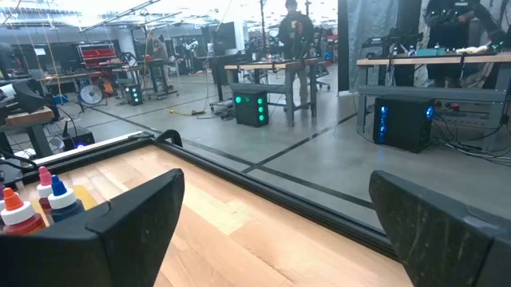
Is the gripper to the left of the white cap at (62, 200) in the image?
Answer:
no
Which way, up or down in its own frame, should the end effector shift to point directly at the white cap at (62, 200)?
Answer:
down
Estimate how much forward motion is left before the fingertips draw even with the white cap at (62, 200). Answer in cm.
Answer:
17.8 centimetres
